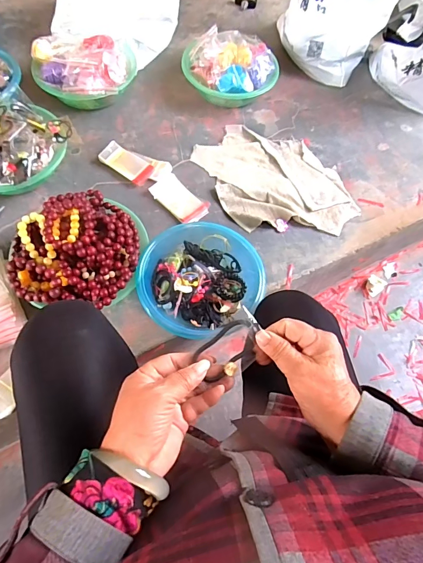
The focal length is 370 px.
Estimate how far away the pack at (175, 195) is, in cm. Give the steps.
Edge pixels: (156, 181), (201, 219)
True span ≈ 12.7 cm
Apparent span = √((201 - 156)² + (219 - 181)²) = 59 px
Distance = focal length × true span / apparent span = 370 × 12.7 / 59 = 79.6 cm
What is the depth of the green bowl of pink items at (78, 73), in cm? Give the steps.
Edge pixels: (31, 71), (137, 71)
True span ≈ 25.7 cm
Apparent span = 137 - 31 = 106 px
Distance = focal length × true span / apparent span = 370 × 25.7 / 106 = 89.7 cm
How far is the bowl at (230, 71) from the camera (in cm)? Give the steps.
Edge pixels: (206, 31), (258, 97)
True span ≈ 21.5 cm
Apparent span = √((258 - 206)² + (97 - 31)²) = 84 px
Distance = focal length × true span / apparent span = 370 × 21.5 / 84 = 94.7 cm
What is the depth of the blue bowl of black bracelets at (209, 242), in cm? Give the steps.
Edge pixels: (135, 280), (266, 280)
True span ≈ 24.5 cm
Apparent span = 266 - 135 = 131 px
Distance = focal length × true span / apparent span = 370 × 24.5 / 131 = 69.2 cm
